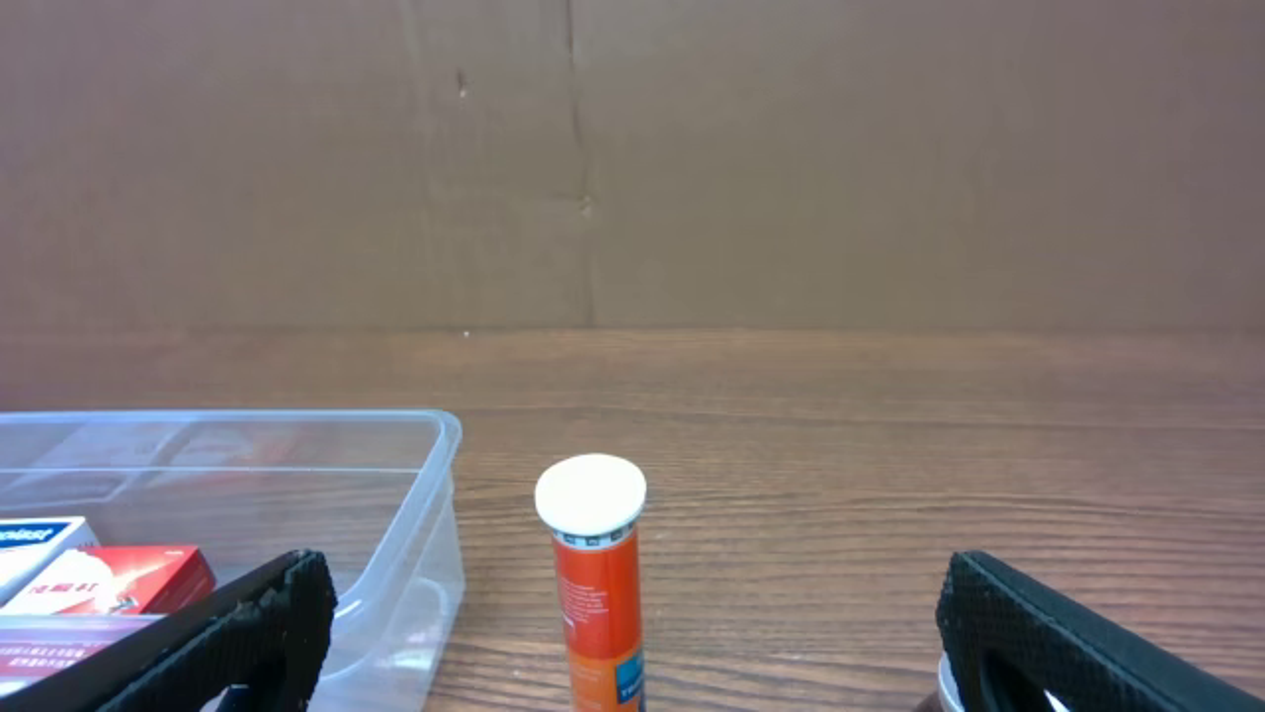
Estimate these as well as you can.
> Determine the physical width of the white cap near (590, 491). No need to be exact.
3cm.
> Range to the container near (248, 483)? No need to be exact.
35cm.
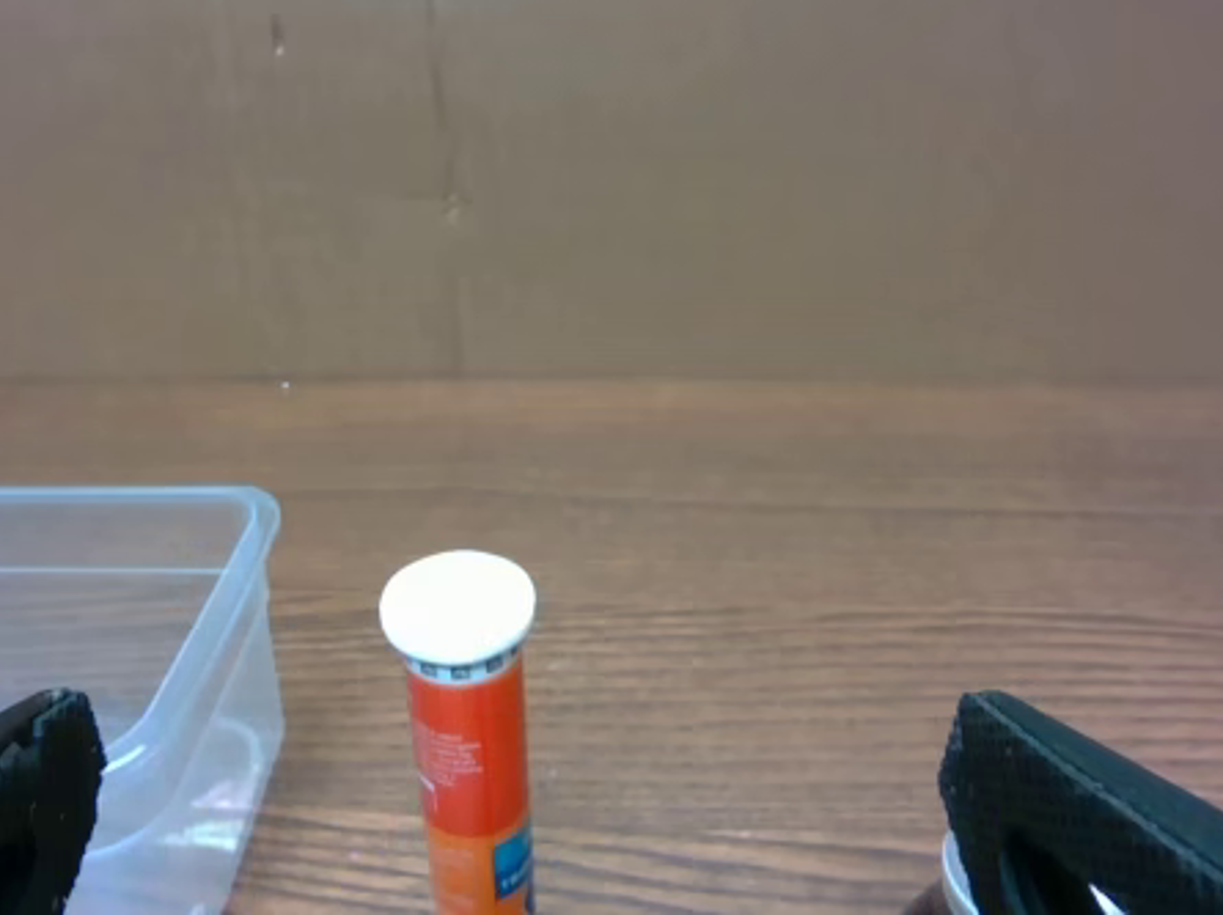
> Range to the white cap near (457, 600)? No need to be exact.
20cm.
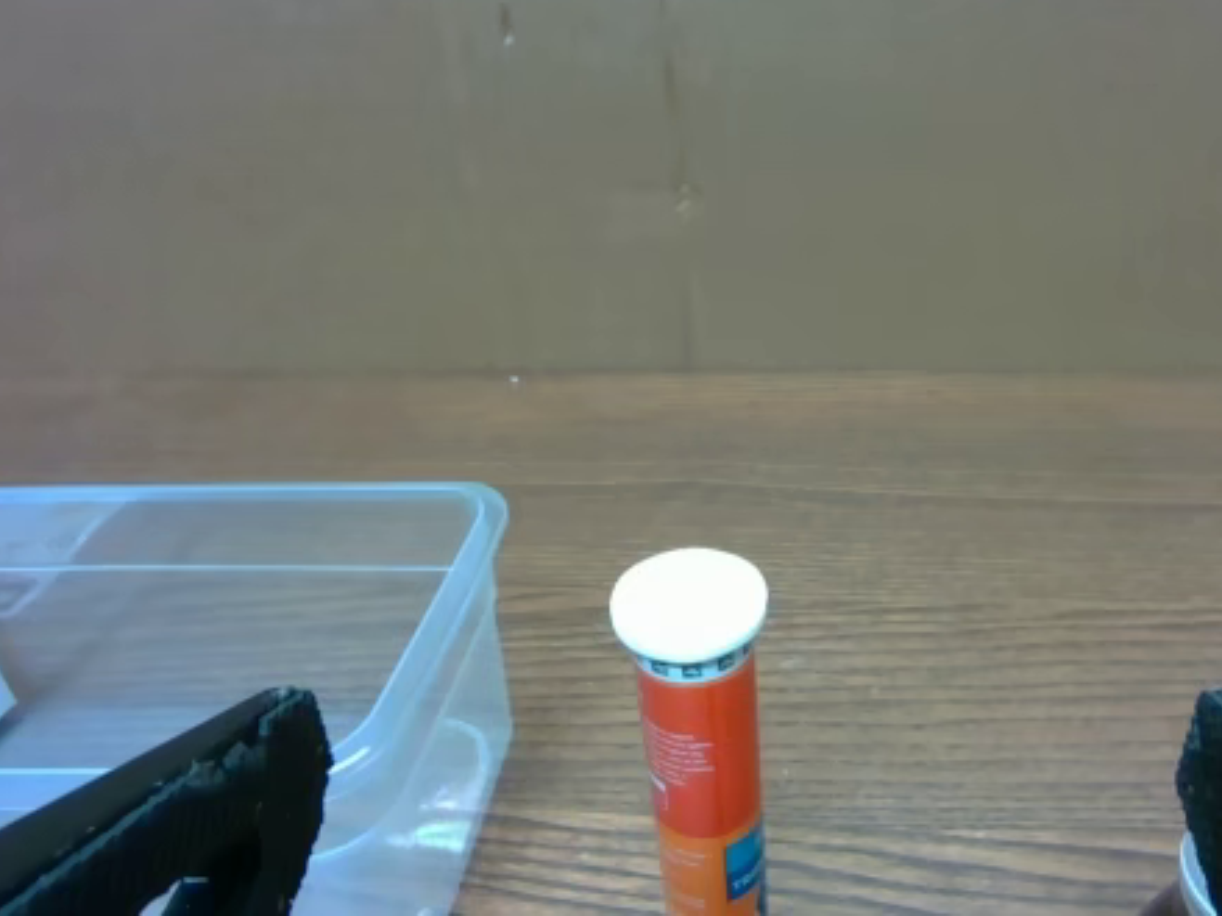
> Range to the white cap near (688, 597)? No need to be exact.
20cm.
